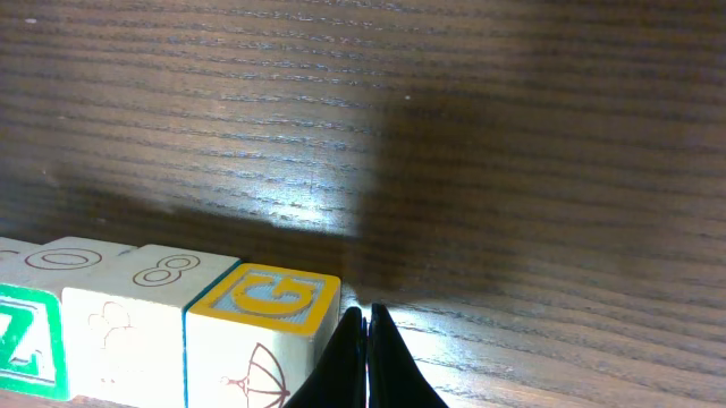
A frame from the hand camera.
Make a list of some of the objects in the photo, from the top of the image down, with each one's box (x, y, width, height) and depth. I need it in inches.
1. white alphabet block: [0, 237, 134, 163]; 3.5 in
2. white alphabet block: [62, 245, 176, 163]; 3.3 in
3. white alphabet block: [186, 264, 154, 144]; 3.1 in

